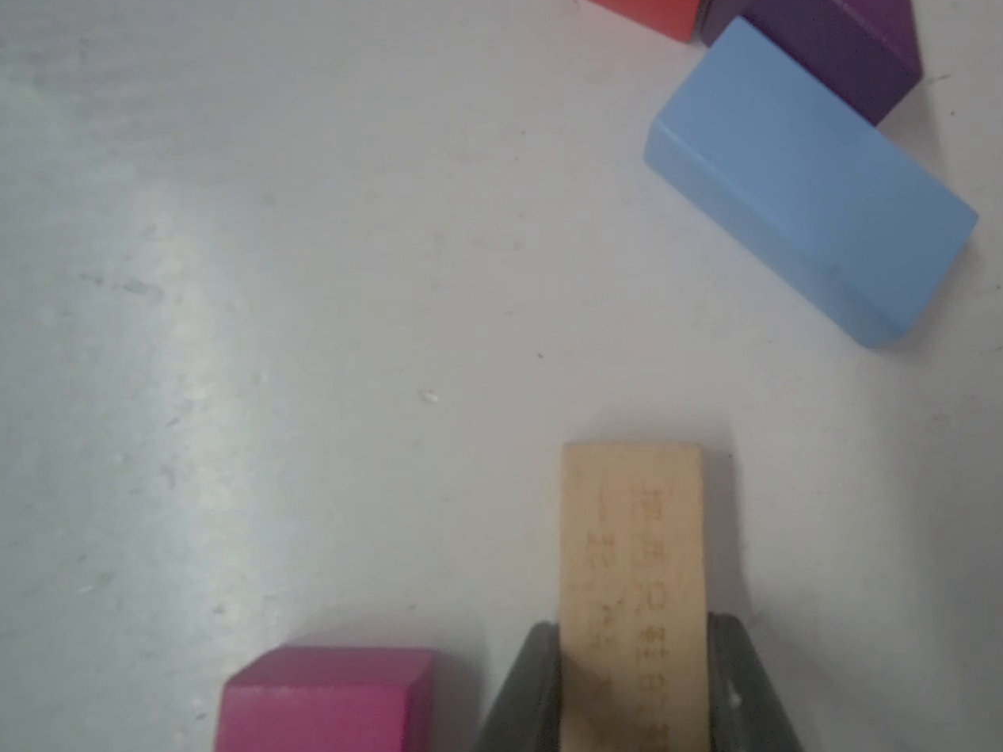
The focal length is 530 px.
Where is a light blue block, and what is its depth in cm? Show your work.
Pixel: (772, 154)
Edge pixels: (685, 82), (934, 292)
Size in pixels = √((934 - 685)² + (292 - 82)²) = 326 px
Real size ≈ 5.7 cm
Depth = focal length × real size / size in pixels = 530 × 5.7 / 326 = 9.3 cm
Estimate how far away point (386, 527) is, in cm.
9.7
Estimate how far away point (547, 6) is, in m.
0.116
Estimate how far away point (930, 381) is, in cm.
10.9
